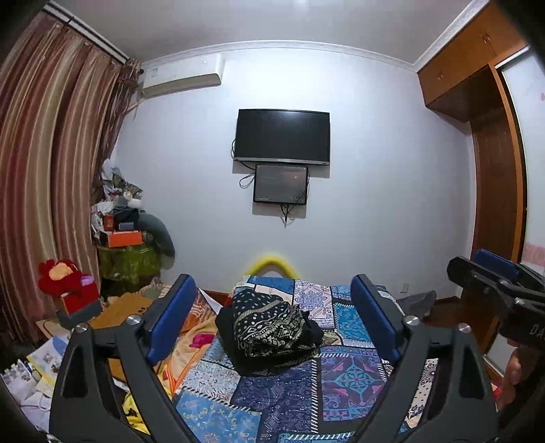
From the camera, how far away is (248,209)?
160.4 cm

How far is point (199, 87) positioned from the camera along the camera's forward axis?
1544 millimetres

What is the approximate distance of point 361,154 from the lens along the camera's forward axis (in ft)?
5.013

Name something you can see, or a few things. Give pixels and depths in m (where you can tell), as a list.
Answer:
- wall TV (283, 136): 1.480 m
- wooden wardrobe (491, 177)
- blue patchwork bedspread (351, 378): 0.383 m
- striped curtains (51, 170)

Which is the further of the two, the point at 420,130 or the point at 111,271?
the point at 420,130

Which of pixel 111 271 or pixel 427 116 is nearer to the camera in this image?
pixel 111 271

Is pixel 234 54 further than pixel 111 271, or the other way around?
pixel 234 54

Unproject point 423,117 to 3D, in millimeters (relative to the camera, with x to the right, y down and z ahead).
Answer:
(1450, -992, 1469)

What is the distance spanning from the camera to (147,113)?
62.35 inches

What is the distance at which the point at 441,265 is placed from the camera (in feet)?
5.134

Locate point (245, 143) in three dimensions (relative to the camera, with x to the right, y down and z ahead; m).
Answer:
(-0.219, -0.577, 1.496)

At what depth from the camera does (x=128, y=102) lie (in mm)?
1513

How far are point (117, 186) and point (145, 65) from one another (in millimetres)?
1345

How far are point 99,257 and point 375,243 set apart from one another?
224.2 cm

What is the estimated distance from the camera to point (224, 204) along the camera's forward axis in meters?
1.610

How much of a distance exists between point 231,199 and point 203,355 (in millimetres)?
1257

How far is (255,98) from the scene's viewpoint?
1.530 meters

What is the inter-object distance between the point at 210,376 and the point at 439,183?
2.182 metres
